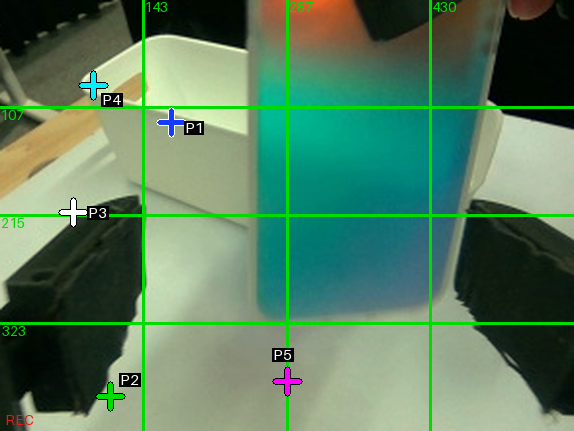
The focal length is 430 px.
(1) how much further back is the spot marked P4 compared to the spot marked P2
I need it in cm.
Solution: 7 cm
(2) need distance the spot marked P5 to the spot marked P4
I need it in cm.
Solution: 25 cm
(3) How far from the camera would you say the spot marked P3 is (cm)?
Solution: 34 cm
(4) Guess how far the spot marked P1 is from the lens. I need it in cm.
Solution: 27 cm
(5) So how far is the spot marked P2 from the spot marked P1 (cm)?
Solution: 17 cm
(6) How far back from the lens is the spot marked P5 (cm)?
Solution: 25 cm
